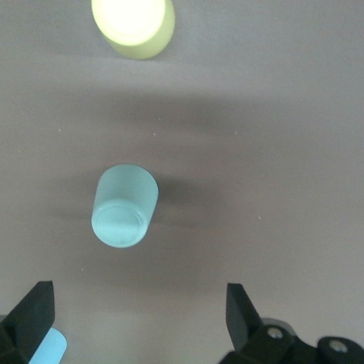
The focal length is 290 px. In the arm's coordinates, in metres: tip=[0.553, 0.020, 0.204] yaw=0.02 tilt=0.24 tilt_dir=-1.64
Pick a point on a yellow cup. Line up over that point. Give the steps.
Yellow cup: pixel (133, 26)
Going straight down, the gripper lands at: (155, 171)
Error right in the picture ≈ -0.012 m
Error up in the picture ≈ 0.148 m
Picture right, in the arm's axes = (cos(yaw), sin(yaw)) = (cos(0.02), sin(0.02)) = (1.000, 0.020)
Picture up, in the arm's axes = (-sin(yaw), cos(yaw)) = (-0.020, 1.000)
Move = error right · picture right + error up · picture up = -0.012 · (1.000, 0.020) + 0.148 · (-0.020, 1.000) = (-0.015, 0.148) m
New position = tip + move = (0.553, 0.020) + (-0.015, 0.148) = (0.538, 0.168) m
Distance to move = √((-0.015)² + 0.148²) = 0.149 m
Lined up before moving (within 0.02 m)? 0.149 ≥ 0.02, so no
